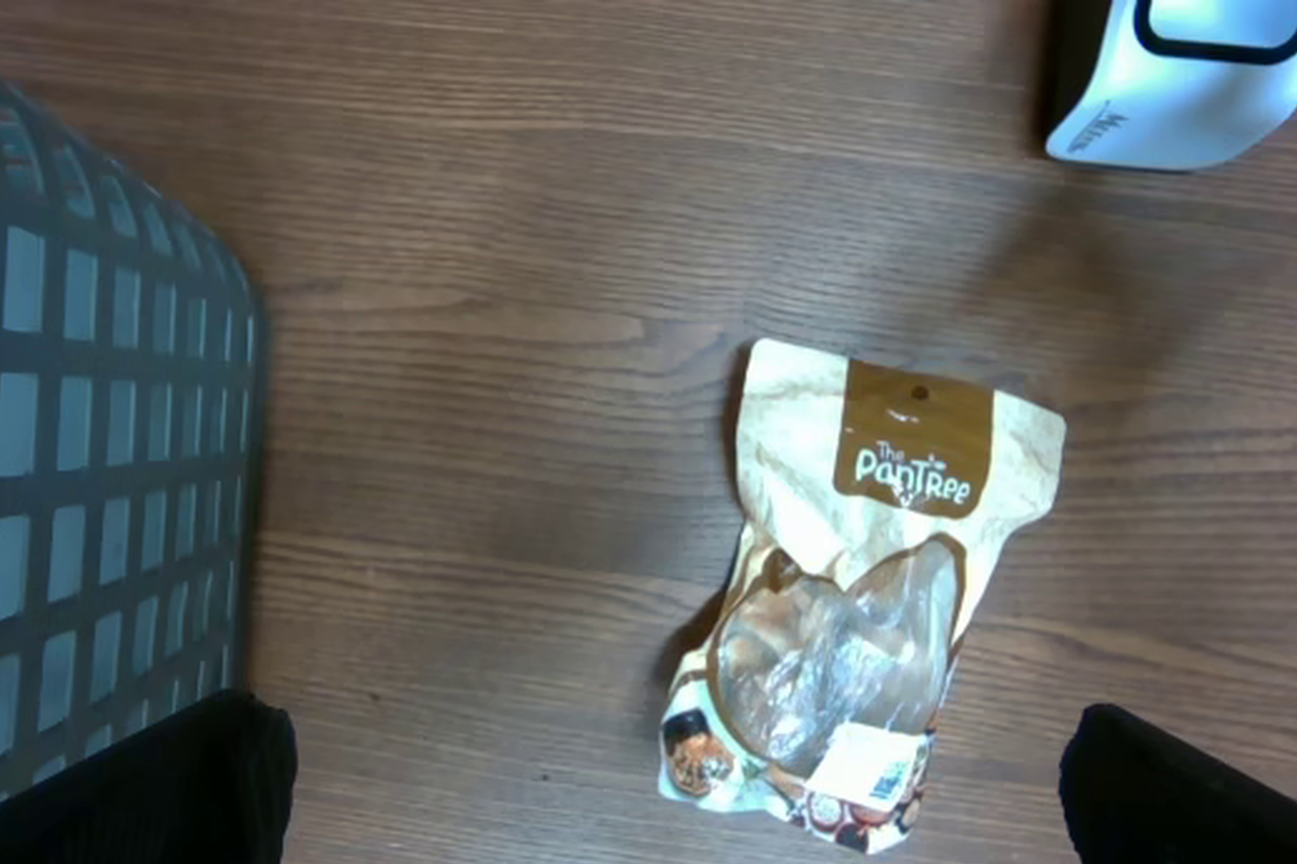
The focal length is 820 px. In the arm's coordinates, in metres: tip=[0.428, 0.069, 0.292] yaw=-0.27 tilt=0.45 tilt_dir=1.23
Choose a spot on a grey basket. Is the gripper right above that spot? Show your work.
Grey basket: pixel (66, 324)
Spot straight below the gripper: (646, 516)
Offset right in the picture ≈ -0.163 m
Offset up in the picture ≈ 0.067 m
Picture right, in the arm's axes = (cos(yaw), sin(yaw)) = (cos(-0.27), sin(-0.27)) = (0.964, -0.267)
Picture up, in the arm's axes = (-sin(yaw), cos(yaw)) = (0.267, 0.964)
Move = offset right × picture right + offset up × picture up = -0.163 × (0.964, -0.267) + 0.067 × (0.267, 0.964) = (-0.139, 0.108) m
Goal = tip + move = (0.428, 0.069) + (-0.139, 0.108) = (0.289, 0.177) m
Length of the move = √((-0.139)² + 0.108²) = 0.176 m
Lined up (within 0.02 m)? 0.176 ≥ 0.02, so no
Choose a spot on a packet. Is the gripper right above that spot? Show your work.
Packet: pixel (895, 462)
Spot straight below the gripper: (646, 516)
Offset right in the picture ≈ 0.107 m
Offset up in the picture ≈ 0.029 m
Picture right, in the arm's axes = (cos(yaw), sin(yaw)) = (cos(-0.27), sin(-0.27)) = (0.964, -0.267)
Picture up, in the arm's axes = (-sin(yaw), cos(yaw)) = (0.267, 0.964)
Move = offset right × picture right + offset up × picture up = 0.107 × (0.964, -0.267) + 0.029 × (0.267, 0.964) = (0.111, -0.001) m
Goal = tip + move = (0.428, 0.069) + (0.111, -0.001) = (0.539, 0.068) m
Length of the move = √(0.111² + (-0.001)²) = 0.111 m
Lined up (within 0.02 m)? 0.111 ≥ 0.02, so no
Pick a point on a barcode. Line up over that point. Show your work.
Barcode: pixel (890, 780)
Spot straight below the gripper: (646, 516)
Offset right in the picture ≈ 0.114 m
Offset up in the picture ≈ -0.118 m
Picture right, in the arm's axes = (cos(yaw), sin(yaw)) = (cos(-0.27), sin(-0.27)) = (0.964, -0.267)
Picture up, in the arm's axes = (-sin(yaw), cos(yaw)) = (0.267, 0.964)
Move = offset right × picture right + offset up × picture up = 0.114 × (0.964, -0.267) + (-0.118) × (0.267, 0.964) = (0.078, -0.144) m
Goal = tip + move = (0.428, 0.069) + (0.078, -0.144) = (0.506, -0.075) m
Length of the move = √(0.078² + (-0.144)²) = 0.164 m
Lined up before the move (within 0.02 m)? 0.164 ≥ 0.02, so no
